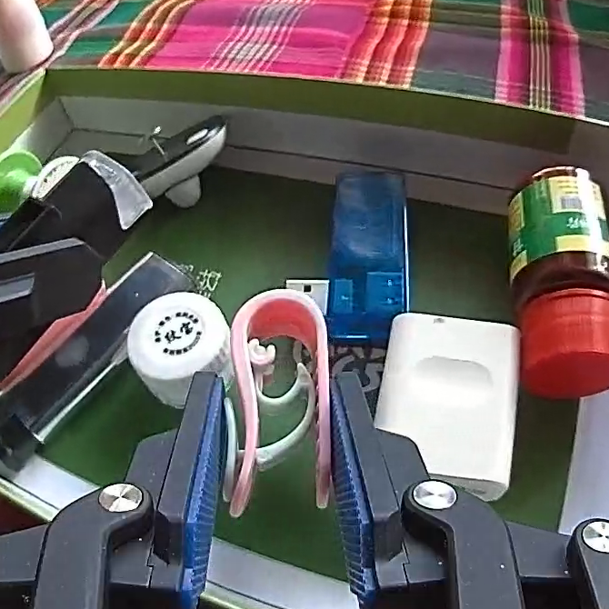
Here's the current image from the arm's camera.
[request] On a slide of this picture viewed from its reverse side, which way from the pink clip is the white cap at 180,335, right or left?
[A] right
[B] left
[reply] A
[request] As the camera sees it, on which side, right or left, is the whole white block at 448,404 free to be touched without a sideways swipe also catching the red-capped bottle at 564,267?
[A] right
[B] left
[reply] B
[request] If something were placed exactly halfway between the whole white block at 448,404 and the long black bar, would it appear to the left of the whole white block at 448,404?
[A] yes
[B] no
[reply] A
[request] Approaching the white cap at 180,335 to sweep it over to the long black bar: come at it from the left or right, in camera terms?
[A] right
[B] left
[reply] A
